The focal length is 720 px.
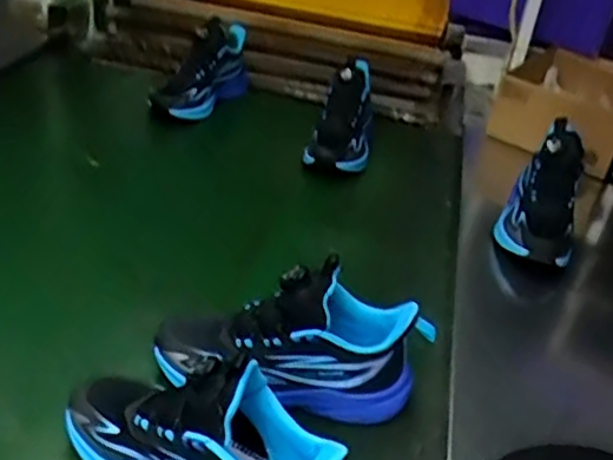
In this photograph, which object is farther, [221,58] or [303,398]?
[221,58]

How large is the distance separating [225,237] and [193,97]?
0.335 m

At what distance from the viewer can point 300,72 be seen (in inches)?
66.58

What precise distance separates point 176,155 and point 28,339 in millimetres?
764

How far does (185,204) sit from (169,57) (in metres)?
0.347

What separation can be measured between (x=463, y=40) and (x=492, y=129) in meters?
0.476

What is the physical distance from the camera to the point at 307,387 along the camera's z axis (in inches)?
25.74

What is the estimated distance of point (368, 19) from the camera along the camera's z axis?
2.016 metres

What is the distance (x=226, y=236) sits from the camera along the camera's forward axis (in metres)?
1.497

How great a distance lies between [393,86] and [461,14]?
1.898ft

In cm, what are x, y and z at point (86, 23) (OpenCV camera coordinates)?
(-50.2, -47.3, 164.6)

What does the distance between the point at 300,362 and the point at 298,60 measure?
1.201 m

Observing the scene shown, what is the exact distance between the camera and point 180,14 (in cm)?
178.9

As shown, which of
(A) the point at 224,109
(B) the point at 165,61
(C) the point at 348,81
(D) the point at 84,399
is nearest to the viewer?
(D) the point at 84,399

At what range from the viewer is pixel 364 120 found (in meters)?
1.277

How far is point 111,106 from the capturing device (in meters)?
1.692

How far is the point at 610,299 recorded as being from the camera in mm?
1298

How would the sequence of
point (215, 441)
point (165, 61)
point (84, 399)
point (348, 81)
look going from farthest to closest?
point (165, 61) → point (348, 81) → point (84, 399) → point (215, 441)

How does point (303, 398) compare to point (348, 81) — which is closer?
point (303, 398)

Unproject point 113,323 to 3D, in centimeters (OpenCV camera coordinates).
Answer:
(-20.4, 9.9, 76.4)

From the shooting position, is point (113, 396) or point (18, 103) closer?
point (113, 396)

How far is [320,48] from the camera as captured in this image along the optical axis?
1.725m

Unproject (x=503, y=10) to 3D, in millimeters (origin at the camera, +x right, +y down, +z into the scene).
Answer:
(489, -544, 1766)
